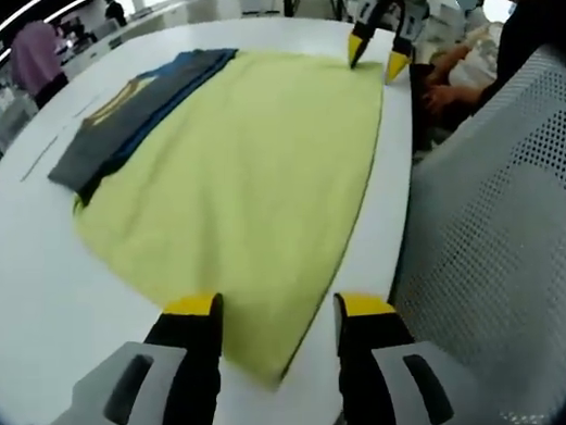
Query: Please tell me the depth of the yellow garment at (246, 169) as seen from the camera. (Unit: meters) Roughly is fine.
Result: 0.18
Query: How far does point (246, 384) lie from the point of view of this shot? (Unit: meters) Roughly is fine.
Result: 0.10
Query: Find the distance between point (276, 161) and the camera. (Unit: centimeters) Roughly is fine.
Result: 18
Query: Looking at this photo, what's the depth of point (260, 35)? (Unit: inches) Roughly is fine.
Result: 15
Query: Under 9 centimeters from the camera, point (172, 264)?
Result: No
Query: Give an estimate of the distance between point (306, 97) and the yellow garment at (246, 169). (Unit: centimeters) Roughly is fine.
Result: 12
